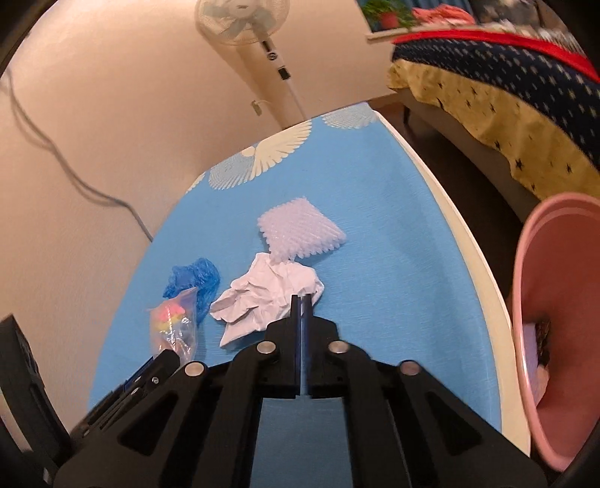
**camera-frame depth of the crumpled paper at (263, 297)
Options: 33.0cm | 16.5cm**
16.5cm

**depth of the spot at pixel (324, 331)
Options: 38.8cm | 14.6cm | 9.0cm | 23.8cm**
9.0cm

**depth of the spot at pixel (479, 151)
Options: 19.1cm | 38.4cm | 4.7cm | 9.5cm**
38.4cm

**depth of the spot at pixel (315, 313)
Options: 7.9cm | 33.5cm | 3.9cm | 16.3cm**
16.3cm

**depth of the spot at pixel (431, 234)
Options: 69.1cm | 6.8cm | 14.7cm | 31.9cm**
14.7cm

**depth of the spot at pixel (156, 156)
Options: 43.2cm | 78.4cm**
43.2cm

